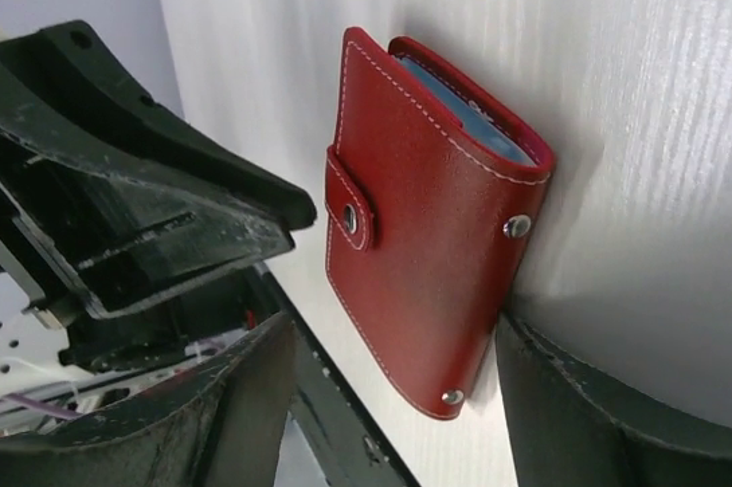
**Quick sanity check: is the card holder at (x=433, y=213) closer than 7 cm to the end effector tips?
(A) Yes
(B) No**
(A)

